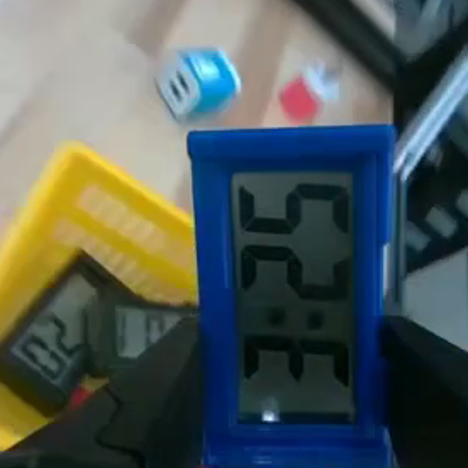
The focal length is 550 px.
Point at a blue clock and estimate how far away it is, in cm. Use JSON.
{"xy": [290, 183], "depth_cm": 9.6}
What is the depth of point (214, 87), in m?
0.337
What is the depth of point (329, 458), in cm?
9.8
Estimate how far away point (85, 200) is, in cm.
22.7
